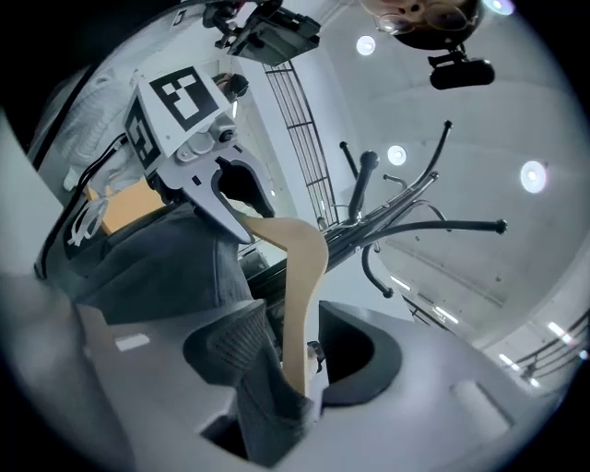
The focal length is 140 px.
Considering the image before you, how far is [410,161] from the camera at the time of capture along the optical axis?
3.000 m

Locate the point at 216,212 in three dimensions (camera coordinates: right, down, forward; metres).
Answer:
(-0.081, -0.022, 0.133)

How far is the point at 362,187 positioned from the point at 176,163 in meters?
0.216

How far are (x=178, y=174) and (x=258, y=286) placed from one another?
173 millimetres

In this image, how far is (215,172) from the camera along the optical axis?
0.440 feet

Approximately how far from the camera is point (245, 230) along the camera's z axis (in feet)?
0.518

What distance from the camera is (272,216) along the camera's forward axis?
7.65 inches

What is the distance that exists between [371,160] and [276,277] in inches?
7.96

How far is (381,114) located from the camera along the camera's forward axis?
290.4 cm

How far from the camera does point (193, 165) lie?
0.115 m

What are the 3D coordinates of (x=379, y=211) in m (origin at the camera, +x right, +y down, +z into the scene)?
(0.172, -0.044, 0.253)

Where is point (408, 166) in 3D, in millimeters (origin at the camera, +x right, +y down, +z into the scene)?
(3303, -1939, 3107)

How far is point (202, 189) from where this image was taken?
0.123 meters

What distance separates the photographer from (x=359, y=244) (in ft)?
0.755

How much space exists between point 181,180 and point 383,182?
524.3 centimetres

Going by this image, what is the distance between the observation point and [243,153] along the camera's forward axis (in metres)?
0.165
